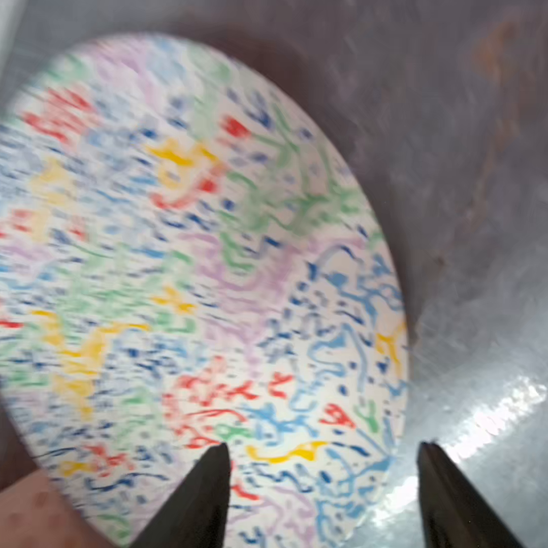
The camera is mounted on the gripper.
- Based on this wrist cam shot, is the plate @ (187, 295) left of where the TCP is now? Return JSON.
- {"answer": true}
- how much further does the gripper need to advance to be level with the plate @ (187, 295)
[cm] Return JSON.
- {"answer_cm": 8.4}
